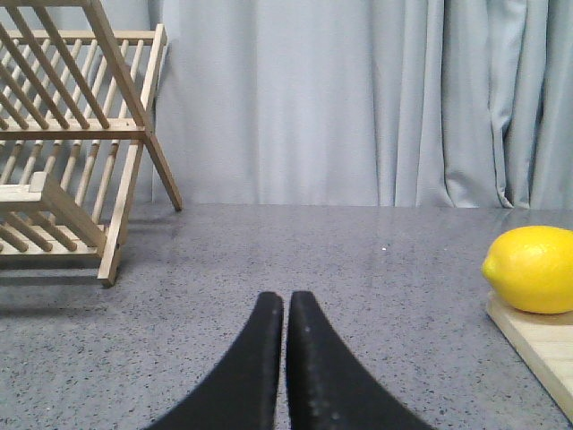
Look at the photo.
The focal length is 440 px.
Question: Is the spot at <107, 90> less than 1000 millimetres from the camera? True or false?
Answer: True

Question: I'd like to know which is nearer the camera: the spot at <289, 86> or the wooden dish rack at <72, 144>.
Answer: wooden dish rack at <72, 144>

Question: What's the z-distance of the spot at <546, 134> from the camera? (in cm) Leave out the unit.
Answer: 67.4

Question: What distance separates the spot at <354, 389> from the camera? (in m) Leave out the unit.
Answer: 0.073

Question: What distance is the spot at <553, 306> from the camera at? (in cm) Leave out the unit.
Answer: 31.6

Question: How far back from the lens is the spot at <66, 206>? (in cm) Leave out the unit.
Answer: 35.7

